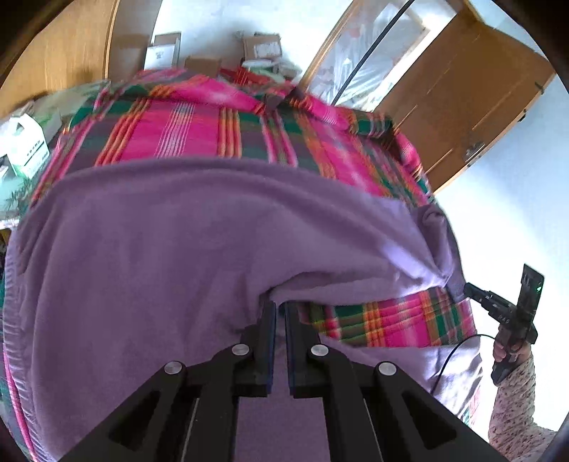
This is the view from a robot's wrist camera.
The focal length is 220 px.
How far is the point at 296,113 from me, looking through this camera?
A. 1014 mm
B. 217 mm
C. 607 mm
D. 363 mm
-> D
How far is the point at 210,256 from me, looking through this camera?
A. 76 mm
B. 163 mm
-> B
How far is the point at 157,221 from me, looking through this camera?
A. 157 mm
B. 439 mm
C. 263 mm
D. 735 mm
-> A
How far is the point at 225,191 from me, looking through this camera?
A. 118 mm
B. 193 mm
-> B
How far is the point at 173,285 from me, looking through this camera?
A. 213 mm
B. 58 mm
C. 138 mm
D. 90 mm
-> C
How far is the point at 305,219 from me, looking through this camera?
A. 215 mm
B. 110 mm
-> A
